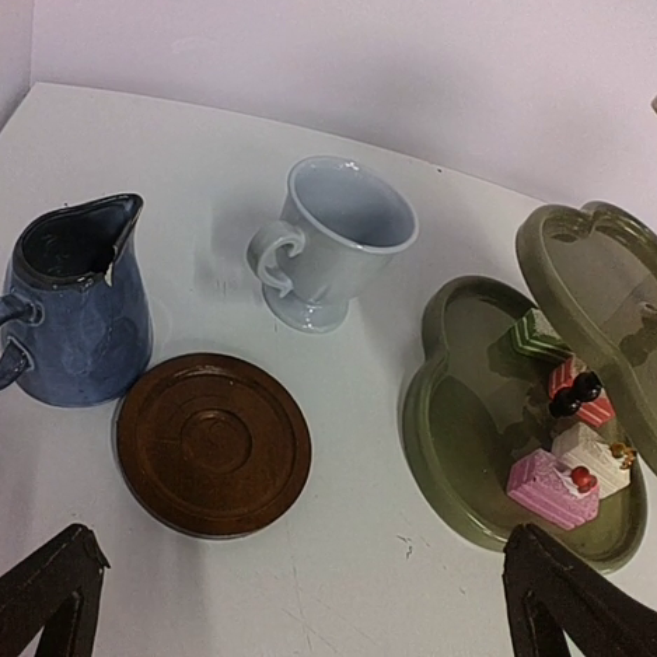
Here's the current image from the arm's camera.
<question>Would the dark blue glazed mug need a longer hook than the green layered cake to pull it in to the camera?</question>
<answer>No.</answer>
<question>If an outpainting tool extended the scene outward past the dark blue glazed mug, away from the green layered cake, which border would grow, right or left?</question>
<answer>Left.</answer>
<question>If the two objects were slid sideways until they lined up along the camera's line of sight, which would be blocked from view, the dark blue glazed mug or the green layered cake?</question>
<answer>The green layered cake.</answer>
<question>Starting above the dark blue glazed mug, does the gripper need to move left in the image to reach the green layered cake?</question>
<answer>No.</answer>
